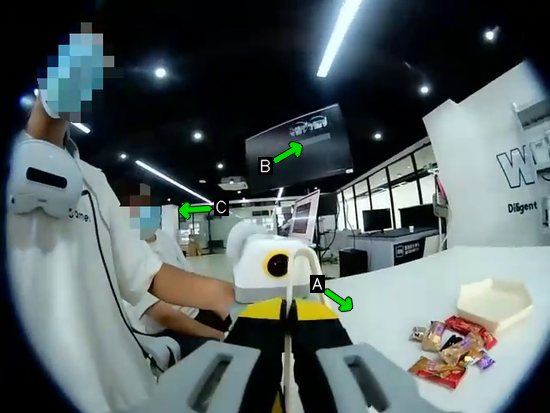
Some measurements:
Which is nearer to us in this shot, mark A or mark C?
Mark A is closer.

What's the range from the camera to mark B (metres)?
Around 0.834 m.

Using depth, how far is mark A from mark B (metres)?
Roughly 0.726 m.

